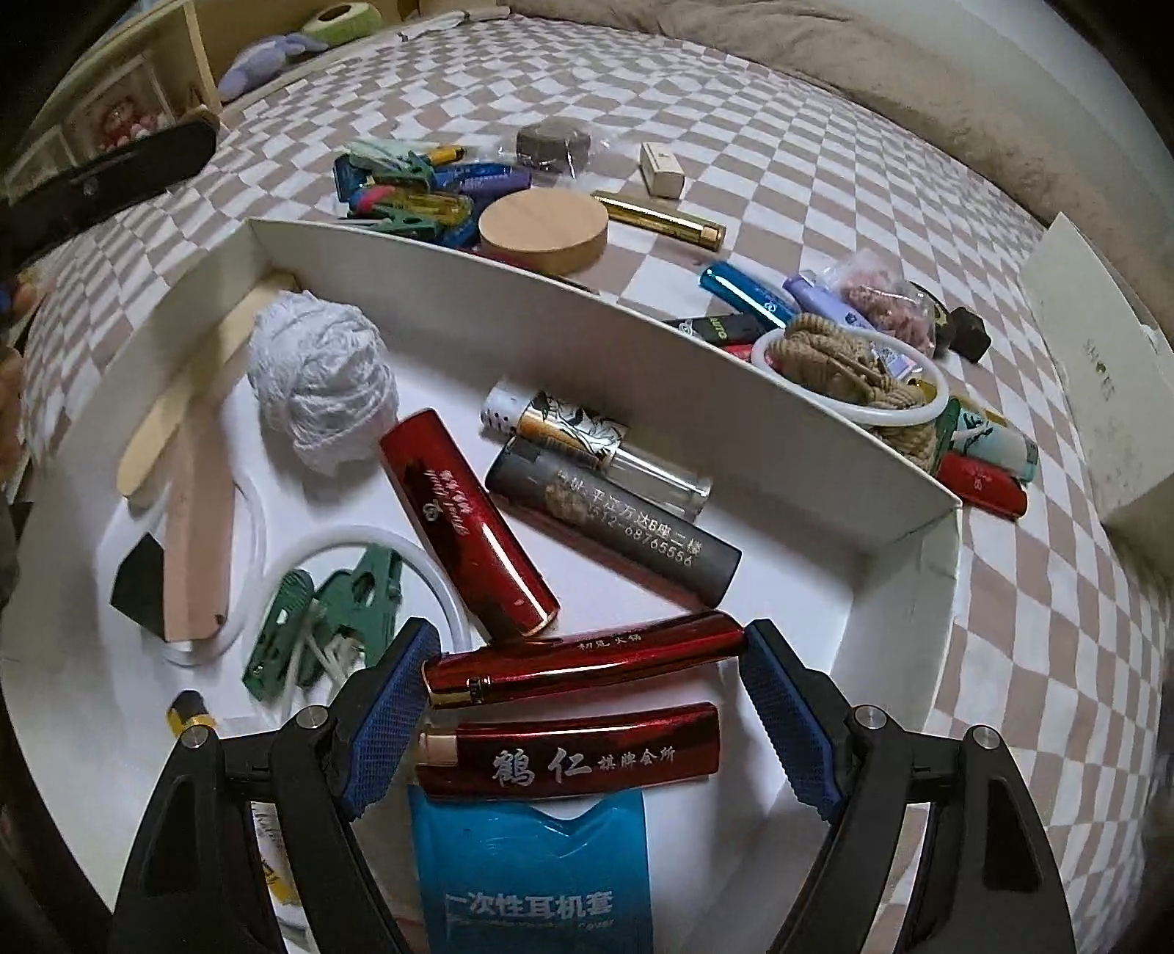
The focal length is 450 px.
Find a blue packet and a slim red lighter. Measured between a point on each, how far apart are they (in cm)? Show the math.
Blue packet: pixel (529, 874), depth: about 8.8 cm
Slim red lighter: pixel (584, 654), depth: about 10.7 cm
Gap in the image plane: about 6.1 cm
Depth gap = 10.7 - 8.8 = 1.9 cm
Total distance = sqrt(gap in the image plane^2 + depth gap^2) = sqrt(6.1^2 + 1.9^2) = 6.4 cm
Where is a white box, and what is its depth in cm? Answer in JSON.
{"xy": [910, 610], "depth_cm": 10.4}
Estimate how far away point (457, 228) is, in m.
0.20
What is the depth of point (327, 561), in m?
0.13
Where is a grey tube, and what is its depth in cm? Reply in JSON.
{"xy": [617, 525], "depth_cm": 13.0}
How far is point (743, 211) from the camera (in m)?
0.23
